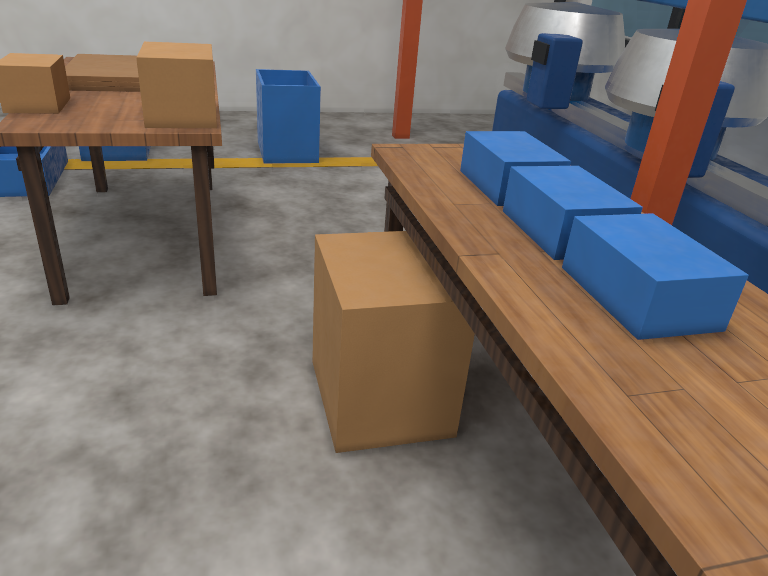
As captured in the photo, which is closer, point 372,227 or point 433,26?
point 372,227

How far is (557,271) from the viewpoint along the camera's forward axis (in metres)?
1.508

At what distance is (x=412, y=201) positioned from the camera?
1884 mm

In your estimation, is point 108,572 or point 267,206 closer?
point 108,572

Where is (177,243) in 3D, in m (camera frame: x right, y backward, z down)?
(-1.081, -3.201, -0.233)

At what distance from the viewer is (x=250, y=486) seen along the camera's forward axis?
6.045 ft

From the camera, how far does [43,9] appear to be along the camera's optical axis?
484.5cm

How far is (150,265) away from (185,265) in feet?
0.538

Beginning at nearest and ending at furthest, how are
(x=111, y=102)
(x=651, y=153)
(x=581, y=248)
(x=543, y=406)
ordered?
(x=543, y=406) < (x=581, y=248) < (x=651, y=153) < (x=111, y=102)

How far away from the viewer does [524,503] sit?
186.4 cm

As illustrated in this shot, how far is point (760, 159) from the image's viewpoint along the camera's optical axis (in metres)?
3.812

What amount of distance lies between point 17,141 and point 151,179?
1.775 metres

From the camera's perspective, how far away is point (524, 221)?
1.698 m

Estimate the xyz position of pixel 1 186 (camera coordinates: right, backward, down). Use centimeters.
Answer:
(-220.1, -351.9, -58.4)

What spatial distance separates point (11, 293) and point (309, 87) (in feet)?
7.718

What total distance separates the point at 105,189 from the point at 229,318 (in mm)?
1664

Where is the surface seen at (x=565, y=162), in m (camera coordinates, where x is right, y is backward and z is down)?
(0.547, -1.844, -0.378)

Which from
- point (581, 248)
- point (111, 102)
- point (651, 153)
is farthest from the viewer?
point (111, 102)

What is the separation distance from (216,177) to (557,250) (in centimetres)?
304.2

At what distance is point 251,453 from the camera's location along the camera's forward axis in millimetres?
1959

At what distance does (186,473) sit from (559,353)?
1.240 m

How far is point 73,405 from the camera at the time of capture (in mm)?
2089
